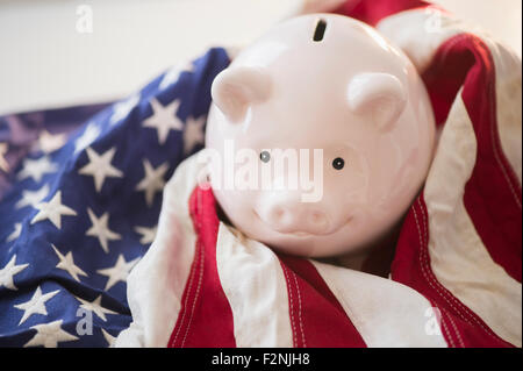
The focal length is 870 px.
The range from the camera to the piggy bank at (317,137) is 50.9 centimeters.
From the camera's viewpoint, the farther of the spot at pixel (159,129) and the spot at pixel (335,147) is the spot at pixel (159,129).
Taking depth into account, the piggy bank at (317,137) and the spot at pixel (299,154) are 1.4 centimeters apart.
The distance between the lens and the spot at pixel (299,154) is 50.9 centimeters.
Relative to the camera, the spot at pixel (349,305) sits at a depth of 52.7 centimeters.
